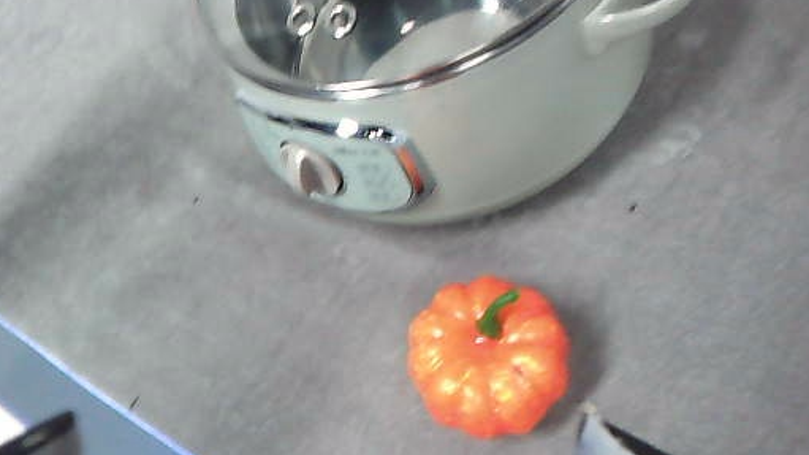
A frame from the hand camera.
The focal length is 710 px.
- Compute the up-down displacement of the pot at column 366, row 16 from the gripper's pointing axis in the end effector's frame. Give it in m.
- up by 0.071 m
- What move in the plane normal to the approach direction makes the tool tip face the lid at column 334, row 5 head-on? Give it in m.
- right by 0.004 m; up by 0.078 m
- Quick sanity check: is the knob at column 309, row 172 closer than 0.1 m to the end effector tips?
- no
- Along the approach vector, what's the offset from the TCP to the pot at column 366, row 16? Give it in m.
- about 0.421 m
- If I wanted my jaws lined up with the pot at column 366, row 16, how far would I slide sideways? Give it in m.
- right by 0.026 m
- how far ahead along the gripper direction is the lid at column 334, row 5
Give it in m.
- about 0.413 m
